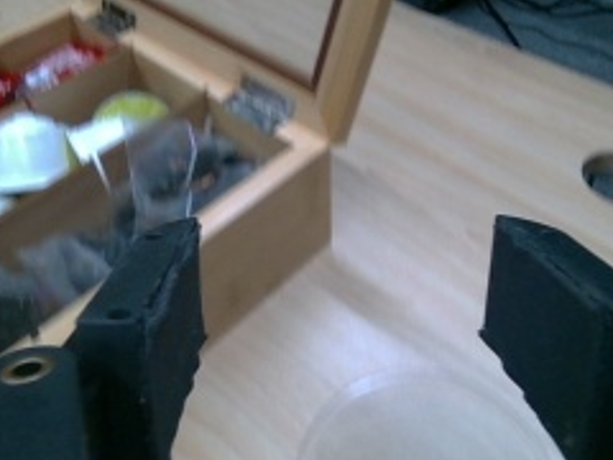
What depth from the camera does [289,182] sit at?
0.254 m

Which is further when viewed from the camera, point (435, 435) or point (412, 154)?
point (412, 154)

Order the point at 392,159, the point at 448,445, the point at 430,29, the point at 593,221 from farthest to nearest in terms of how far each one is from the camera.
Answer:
the point at 430,29 > the point at 392,159 > the point at 593,221 > the point at 448,445

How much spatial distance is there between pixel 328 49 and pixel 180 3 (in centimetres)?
12.2

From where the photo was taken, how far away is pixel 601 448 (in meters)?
0.075

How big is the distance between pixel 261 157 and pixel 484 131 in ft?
0.564

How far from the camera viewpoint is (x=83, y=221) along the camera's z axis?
0.897 feet

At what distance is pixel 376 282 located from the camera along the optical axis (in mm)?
300

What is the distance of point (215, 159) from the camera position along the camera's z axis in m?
0.277

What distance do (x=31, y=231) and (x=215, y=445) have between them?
0.129m

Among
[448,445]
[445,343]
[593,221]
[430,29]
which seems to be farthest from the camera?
[430,29]

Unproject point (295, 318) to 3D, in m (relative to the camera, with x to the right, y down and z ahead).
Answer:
(-0.006, 0.045, 0.287)

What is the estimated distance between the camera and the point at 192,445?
24.7 cm

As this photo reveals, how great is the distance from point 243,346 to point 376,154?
0.158 meters

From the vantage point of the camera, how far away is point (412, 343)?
276mm

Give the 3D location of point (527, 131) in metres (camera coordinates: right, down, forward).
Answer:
(0.148, -0.066, 0.373)

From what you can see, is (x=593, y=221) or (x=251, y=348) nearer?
(x=251, y=348)

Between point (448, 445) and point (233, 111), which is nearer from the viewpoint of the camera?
point (448, 445)

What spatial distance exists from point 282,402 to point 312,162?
0.112 meters

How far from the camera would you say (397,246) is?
1.034ft

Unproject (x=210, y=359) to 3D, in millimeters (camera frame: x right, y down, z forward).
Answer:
(-47, 63, 274)

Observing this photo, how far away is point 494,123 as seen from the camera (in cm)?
38.0

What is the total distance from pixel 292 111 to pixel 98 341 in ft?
0.720
